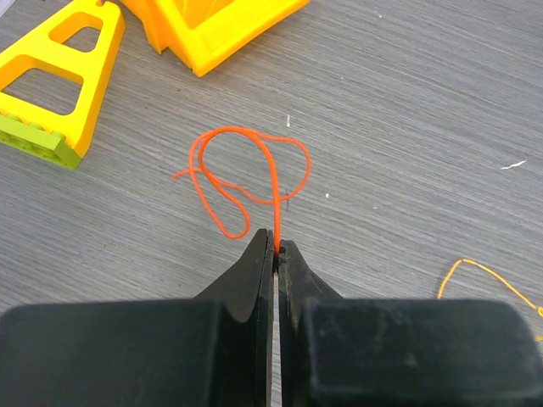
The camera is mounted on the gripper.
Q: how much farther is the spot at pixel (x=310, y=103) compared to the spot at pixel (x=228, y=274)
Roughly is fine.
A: about 191 mm
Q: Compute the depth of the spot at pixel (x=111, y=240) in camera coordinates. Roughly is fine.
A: about 246 mm
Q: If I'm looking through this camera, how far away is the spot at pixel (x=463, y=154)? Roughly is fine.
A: about 289 mm
